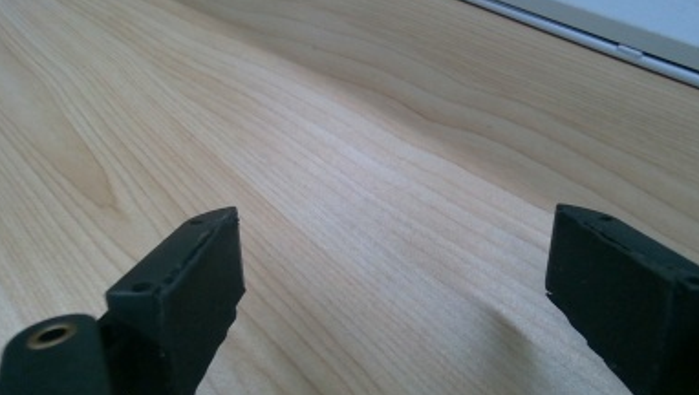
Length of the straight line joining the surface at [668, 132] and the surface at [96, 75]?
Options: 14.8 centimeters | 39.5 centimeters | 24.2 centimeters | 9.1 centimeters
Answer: 24.2 centimeters
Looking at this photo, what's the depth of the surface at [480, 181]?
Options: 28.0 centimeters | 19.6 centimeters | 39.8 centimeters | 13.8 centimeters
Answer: 13.8 centimeters
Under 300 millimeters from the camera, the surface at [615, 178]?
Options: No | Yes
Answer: Yes
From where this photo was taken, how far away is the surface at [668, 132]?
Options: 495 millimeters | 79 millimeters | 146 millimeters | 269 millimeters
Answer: 146 millimeters
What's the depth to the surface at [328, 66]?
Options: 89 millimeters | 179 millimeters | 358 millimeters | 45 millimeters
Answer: 179 millimeters
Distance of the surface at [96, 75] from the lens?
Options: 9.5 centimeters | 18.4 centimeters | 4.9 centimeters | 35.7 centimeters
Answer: 18.4 centimeters
